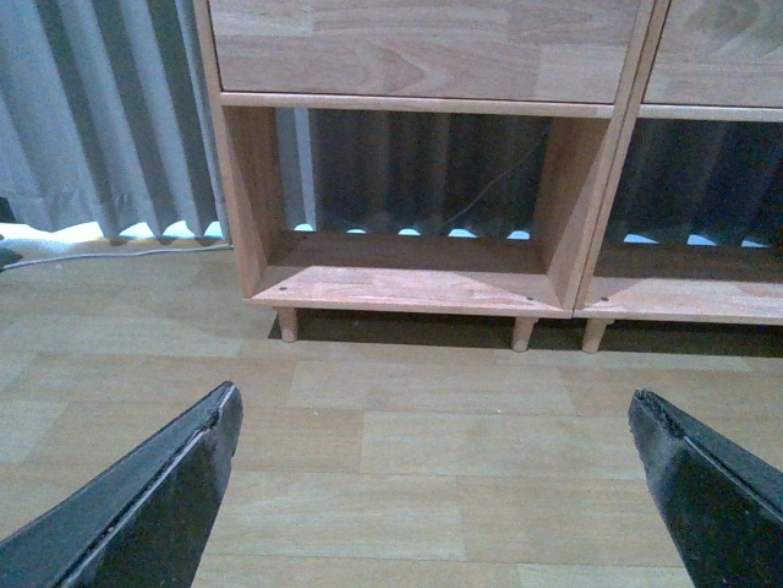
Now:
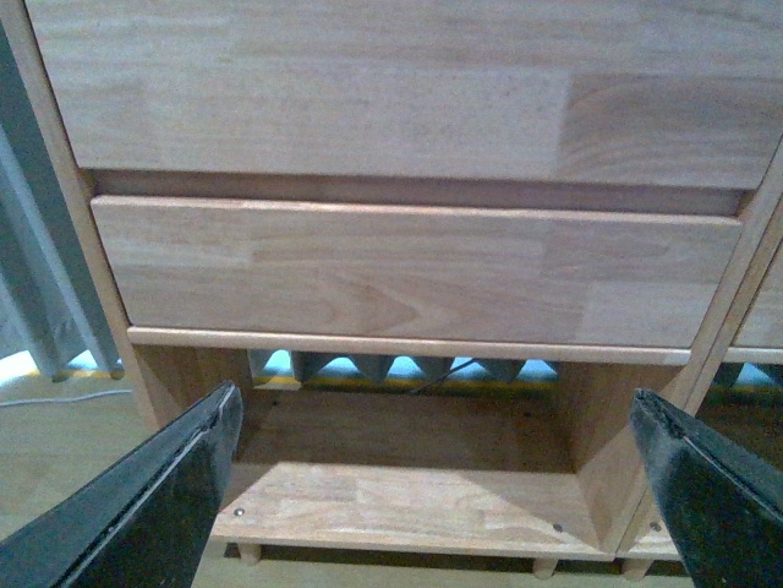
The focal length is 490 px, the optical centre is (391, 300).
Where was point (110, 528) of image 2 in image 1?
on the gripper
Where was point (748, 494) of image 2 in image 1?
on the gripper
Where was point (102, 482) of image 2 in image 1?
on the gripper
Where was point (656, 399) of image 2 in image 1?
on the gripper
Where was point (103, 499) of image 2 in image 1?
on the gripper
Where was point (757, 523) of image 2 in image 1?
on the gripper
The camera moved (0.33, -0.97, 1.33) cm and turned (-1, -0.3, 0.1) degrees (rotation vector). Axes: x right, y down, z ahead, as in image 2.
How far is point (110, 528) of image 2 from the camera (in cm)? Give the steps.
Same point in image 1: it moves with the camera, so can't triangulate
Depth by eye ≈ 6.3 cm
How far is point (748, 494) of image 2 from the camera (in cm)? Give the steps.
Same point in image 1: it moves with the camera, so can't triangulate
Depth by eye ≈ 7.2 cm
